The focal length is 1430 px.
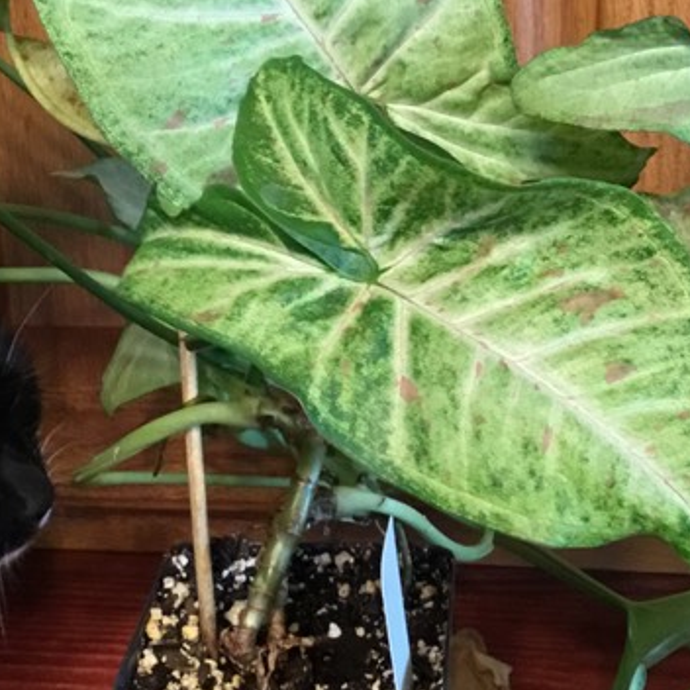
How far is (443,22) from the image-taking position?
0.48m

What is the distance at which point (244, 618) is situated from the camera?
626 millimetres

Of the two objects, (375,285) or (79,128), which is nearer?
(375,285)

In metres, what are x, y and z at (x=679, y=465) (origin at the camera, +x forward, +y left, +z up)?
(0.38, -0.09, -0.03)

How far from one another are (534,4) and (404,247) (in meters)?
0.37

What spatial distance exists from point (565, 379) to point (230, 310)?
4.0 inches

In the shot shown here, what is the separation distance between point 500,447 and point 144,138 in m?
0.16

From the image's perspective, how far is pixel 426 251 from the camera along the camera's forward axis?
0.45 metres

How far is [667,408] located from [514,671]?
0.47 meters

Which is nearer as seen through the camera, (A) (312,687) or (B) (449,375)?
(B) (449,375)

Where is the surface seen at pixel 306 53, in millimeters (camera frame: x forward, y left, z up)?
(477, 13, 98)

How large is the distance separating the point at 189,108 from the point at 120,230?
0.68 feet

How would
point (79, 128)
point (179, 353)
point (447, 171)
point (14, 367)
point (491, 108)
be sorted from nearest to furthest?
1. point (447, 171)
2. point (491, 108)
3. point (79, 128)
4. point (179, 353)
5. point (14, 367)

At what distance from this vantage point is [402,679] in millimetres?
578

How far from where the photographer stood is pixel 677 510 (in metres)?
0.38

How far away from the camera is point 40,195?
88cm

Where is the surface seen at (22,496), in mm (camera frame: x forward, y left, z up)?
(826, 182, -85)

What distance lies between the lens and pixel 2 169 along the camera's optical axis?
88 cm

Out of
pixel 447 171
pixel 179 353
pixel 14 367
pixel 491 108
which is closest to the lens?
pixel 447 171

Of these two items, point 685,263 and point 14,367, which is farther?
point 14,367

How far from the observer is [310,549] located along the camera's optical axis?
27.7 inches

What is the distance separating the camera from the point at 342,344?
43 centimetres

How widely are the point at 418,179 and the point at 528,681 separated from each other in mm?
456
